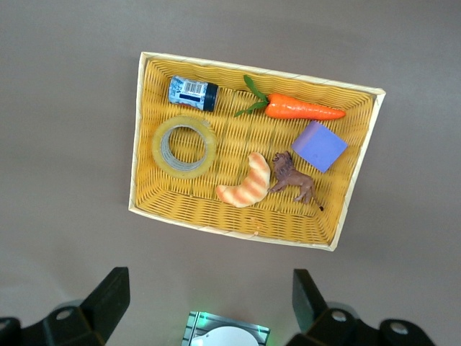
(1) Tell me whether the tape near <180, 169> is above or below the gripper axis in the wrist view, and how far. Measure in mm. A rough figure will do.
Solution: I'd say 28 mm up.
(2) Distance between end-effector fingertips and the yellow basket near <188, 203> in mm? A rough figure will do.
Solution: It's 387 mm.
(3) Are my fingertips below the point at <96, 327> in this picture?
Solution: No.
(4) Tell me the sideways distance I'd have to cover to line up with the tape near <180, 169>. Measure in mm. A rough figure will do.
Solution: My estimate is 79 mm to the left.
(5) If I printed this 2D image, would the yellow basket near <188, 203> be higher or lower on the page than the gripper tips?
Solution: In the 2D image, the yellow basket near <188, 203> appears higher than the gripper tips.
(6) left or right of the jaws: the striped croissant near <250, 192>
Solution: Right for the striped croissant near <250, 192>.
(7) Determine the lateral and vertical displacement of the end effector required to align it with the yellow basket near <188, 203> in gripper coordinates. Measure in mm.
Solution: Shift 71 mm to the left and 41 mm down.
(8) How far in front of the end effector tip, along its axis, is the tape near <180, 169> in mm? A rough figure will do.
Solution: Estimated 344 mm.
